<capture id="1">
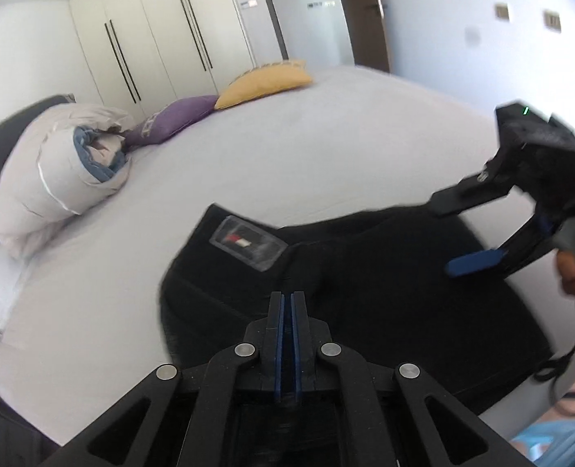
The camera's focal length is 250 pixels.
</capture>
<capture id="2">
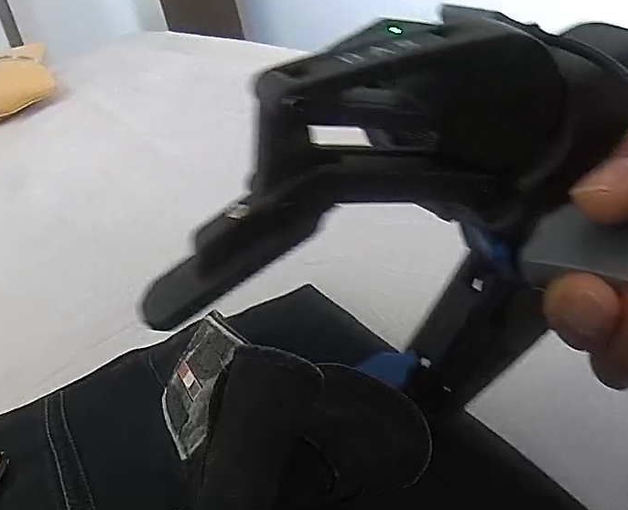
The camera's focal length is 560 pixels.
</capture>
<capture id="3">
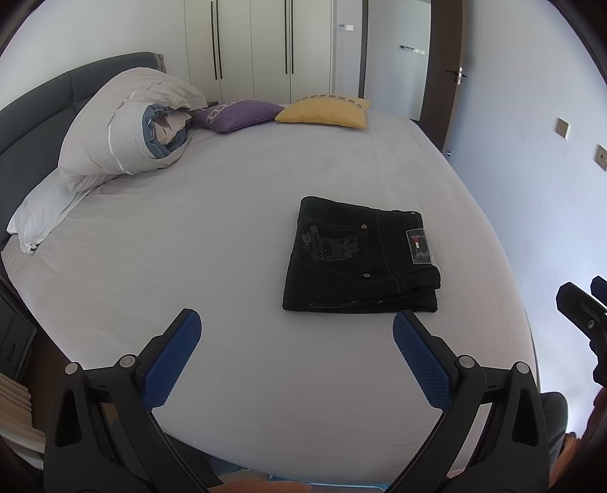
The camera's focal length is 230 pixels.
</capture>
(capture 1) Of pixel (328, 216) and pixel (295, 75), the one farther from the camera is pixel (295, 75).
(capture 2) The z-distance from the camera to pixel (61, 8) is 3.139 m.
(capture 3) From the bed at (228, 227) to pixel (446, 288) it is 0.445 m.
